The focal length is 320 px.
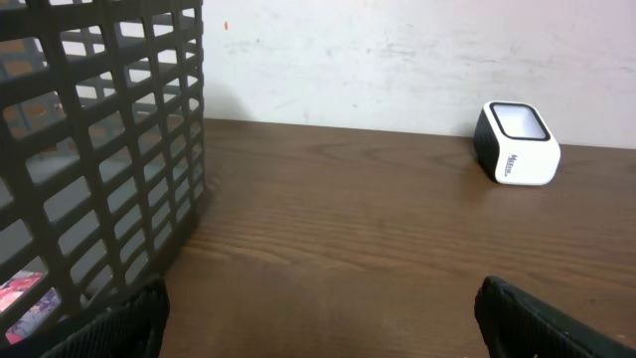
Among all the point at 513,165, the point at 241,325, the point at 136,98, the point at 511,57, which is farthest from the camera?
the point at 511,57

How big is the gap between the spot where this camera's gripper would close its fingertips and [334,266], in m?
0.233

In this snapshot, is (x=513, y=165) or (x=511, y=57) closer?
(x=513, y=165)

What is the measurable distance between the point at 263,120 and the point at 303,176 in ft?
0.696

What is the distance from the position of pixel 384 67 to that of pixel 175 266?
445 mm

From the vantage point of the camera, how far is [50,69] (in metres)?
0.127

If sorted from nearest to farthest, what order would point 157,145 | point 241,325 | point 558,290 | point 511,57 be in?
point 157,145, point 241,325, point 558,290, point 511,57

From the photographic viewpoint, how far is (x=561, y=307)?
0.958ft

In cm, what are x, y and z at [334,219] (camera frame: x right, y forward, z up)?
(1.6, 38.2, -4.7)

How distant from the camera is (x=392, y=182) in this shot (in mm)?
457

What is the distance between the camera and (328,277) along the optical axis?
0.308 meters

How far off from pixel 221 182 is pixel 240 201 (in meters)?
0.053

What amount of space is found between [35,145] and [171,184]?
0.484 ft

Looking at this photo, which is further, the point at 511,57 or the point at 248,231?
the point at 511,57

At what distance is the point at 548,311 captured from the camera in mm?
70

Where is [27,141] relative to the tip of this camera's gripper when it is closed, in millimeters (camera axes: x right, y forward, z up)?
(-114, 29, 49)

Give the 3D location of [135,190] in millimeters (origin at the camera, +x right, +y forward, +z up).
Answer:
(-128, 223, -7)

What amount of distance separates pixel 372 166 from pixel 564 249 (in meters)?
0.257

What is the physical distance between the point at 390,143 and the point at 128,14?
454mm

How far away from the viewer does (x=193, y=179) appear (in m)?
0.320

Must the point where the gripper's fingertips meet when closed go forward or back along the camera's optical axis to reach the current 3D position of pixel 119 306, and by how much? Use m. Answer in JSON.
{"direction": "back", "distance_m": 0.021}

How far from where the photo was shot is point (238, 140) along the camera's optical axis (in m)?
0.541

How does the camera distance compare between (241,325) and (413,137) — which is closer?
(241,325)

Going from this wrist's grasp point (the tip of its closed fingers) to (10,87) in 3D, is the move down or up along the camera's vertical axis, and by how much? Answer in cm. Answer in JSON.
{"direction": "up", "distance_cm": 6.7}

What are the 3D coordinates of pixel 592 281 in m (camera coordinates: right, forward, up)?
(0.273, 0.320, -0.103)

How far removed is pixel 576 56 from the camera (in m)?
0.525

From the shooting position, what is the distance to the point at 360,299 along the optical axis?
11.37 inches
